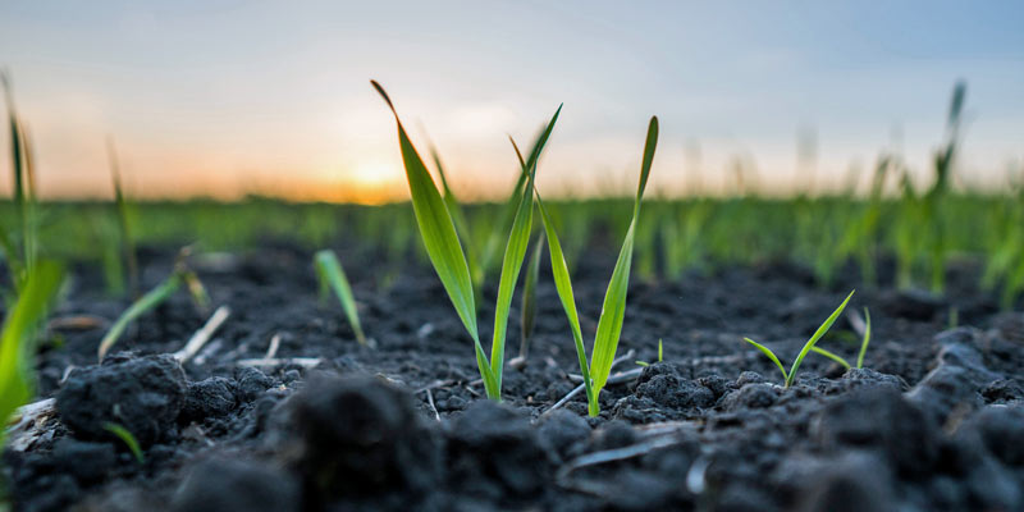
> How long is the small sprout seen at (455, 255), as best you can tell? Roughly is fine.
About 11 cm.
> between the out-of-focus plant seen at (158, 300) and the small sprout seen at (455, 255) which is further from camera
My answer is the out-of-focus plant.
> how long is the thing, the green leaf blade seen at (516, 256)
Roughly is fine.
Approximately 9 cm.
